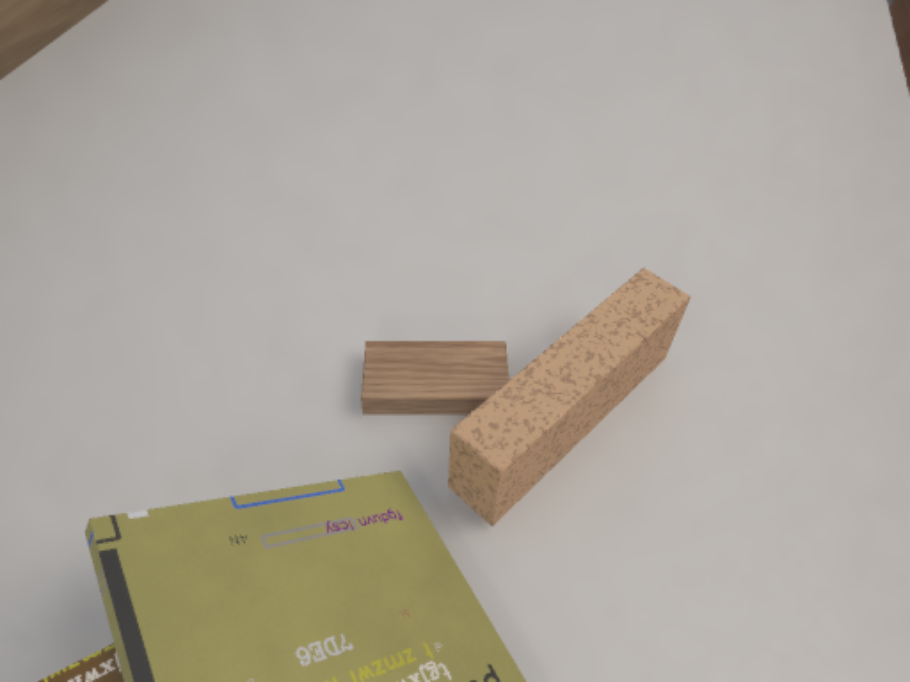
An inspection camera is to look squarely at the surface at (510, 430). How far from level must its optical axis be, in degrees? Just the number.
90
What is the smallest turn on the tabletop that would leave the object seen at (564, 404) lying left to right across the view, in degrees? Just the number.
45
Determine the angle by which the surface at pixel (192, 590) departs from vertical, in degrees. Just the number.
60
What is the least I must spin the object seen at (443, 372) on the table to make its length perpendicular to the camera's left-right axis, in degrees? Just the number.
87
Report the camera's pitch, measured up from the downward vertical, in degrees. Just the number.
40
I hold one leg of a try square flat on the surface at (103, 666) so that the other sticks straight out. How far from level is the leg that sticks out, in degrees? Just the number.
90
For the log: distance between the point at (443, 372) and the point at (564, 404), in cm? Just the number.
8
